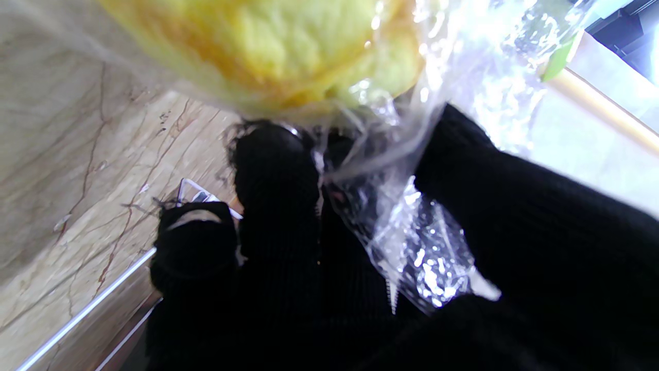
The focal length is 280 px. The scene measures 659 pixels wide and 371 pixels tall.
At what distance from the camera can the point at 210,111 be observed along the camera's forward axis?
215 mm

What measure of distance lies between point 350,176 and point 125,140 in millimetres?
136

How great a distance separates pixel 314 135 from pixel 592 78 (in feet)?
4.03

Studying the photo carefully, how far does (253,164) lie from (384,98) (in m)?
0.04

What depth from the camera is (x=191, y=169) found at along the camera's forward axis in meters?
0.25

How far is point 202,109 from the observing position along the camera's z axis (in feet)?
0.66

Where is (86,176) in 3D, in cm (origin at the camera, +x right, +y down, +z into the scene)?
(-12.4, -0.4, 14.3)

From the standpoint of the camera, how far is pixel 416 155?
85mm

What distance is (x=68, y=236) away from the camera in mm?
161

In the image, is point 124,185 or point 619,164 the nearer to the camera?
point 124,185

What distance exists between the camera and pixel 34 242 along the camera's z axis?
0.459 ft

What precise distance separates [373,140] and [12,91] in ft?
0.38

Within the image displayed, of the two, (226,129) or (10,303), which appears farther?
(226,129)

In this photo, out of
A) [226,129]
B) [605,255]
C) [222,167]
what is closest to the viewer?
[605,255]

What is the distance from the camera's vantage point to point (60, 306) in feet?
0.67

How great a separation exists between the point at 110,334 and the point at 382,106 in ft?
1.50

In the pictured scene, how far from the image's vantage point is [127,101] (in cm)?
13.5

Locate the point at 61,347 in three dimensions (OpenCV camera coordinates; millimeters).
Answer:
(-244, 147, 251)

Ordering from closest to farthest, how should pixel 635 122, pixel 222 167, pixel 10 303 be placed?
1. pixel 10 303
2. pixel 222 167
3. pixel 635 122

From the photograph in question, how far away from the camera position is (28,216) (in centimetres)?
12.6

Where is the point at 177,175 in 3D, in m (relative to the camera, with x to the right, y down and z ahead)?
(-0.128, -0.008, 0.238)

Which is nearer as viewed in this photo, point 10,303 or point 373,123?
point 373,123
